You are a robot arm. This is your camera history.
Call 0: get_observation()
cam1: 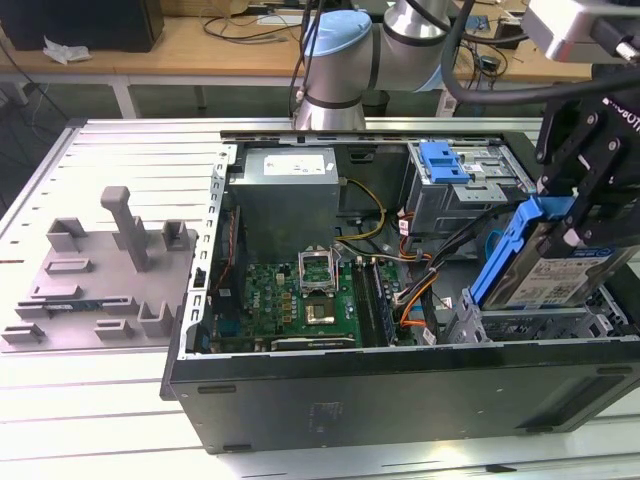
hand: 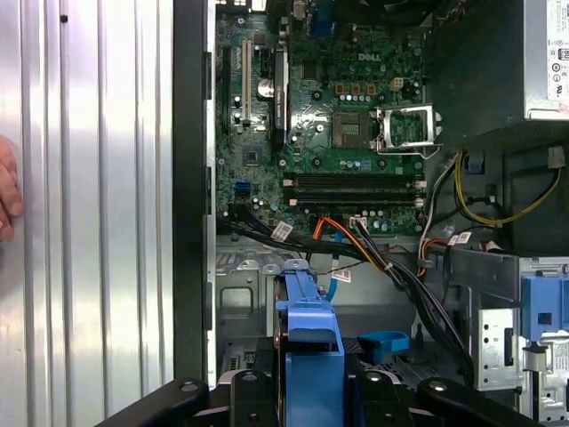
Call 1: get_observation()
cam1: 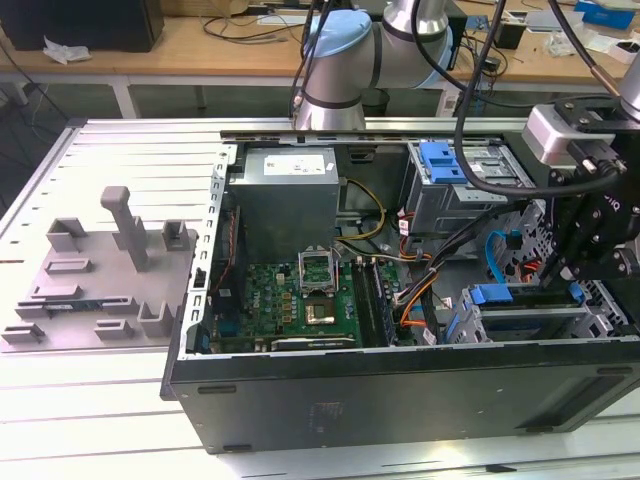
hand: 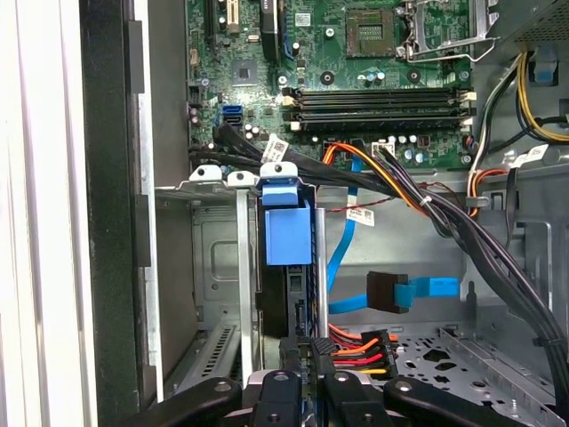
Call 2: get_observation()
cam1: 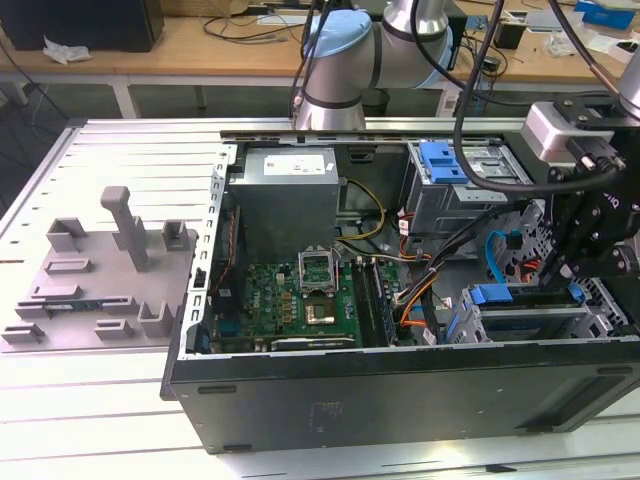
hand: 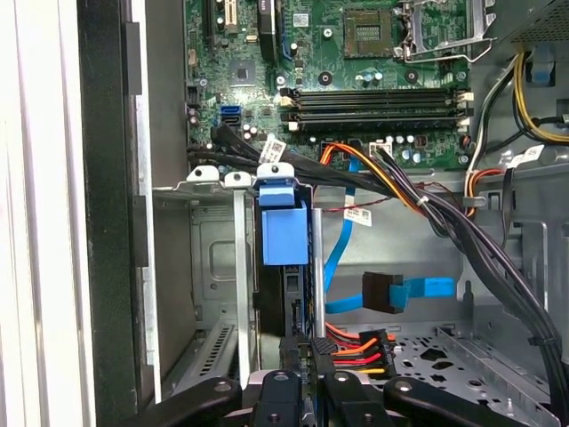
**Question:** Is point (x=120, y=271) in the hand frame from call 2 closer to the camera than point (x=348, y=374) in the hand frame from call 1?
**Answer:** No

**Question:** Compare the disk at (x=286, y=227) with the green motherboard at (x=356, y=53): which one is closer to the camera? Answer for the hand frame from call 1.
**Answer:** The disk

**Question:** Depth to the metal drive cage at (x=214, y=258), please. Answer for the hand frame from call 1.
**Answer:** 32.2 cm

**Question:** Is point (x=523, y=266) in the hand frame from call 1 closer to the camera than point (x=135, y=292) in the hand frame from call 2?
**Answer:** No

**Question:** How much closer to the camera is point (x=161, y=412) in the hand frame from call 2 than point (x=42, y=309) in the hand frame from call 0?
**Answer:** 29.3 cm

